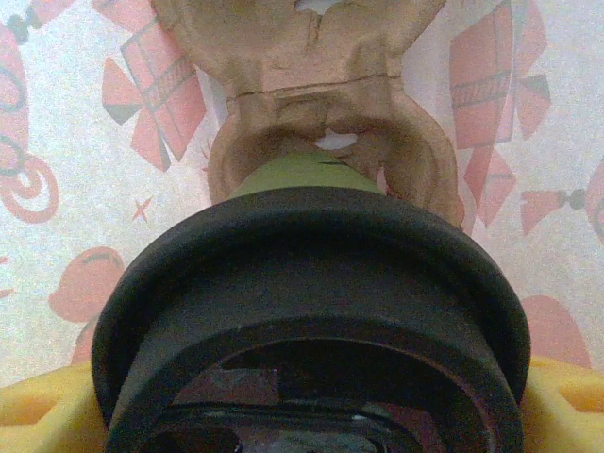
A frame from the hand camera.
Question: Would you say the spot at (383,427) lies more than 100mm from where the camera is?
Answer: No

Question: Distance of the spot at (576,409) from the lens? (in mm) Roughly is fine.
Answer: 65

Question: how far away is the spot at (576,409) from the spot at (205,390)
(in mm) Roughly is fine.
Answer: 65

Question: what's the real distance the spot at (414,260) to the spot at (473,328)
(in mm) Roughly is fine.
Answer: 14

